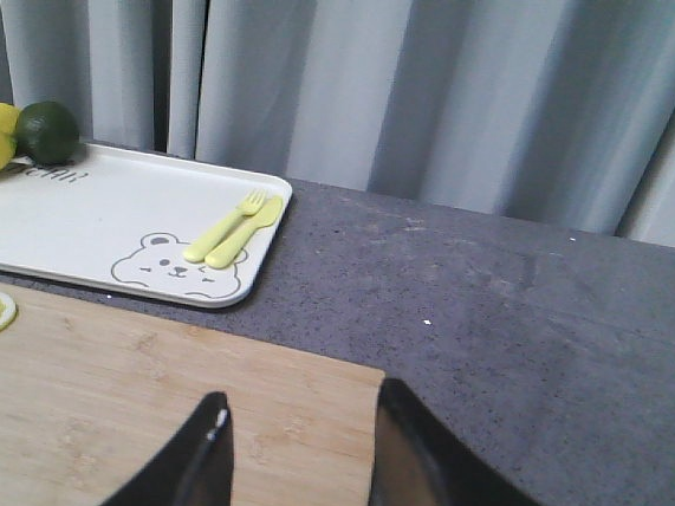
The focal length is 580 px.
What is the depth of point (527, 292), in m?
0.564
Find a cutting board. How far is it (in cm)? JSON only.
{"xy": [45, 413], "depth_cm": 35.6}
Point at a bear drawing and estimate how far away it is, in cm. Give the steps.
Pixel: (155, 266)
Edge pixels: (130, 254), (239, 279)
Size in the image = √((239 - 130)² + (279 - 254)²) = 112 px
Real size ≈ 10.5 cm
Depth = focal length · real size / size in the image = 580 · 10.5 / 112 = 54.4 cm
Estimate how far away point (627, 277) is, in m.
0.609
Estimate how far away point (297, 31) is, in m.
0.668
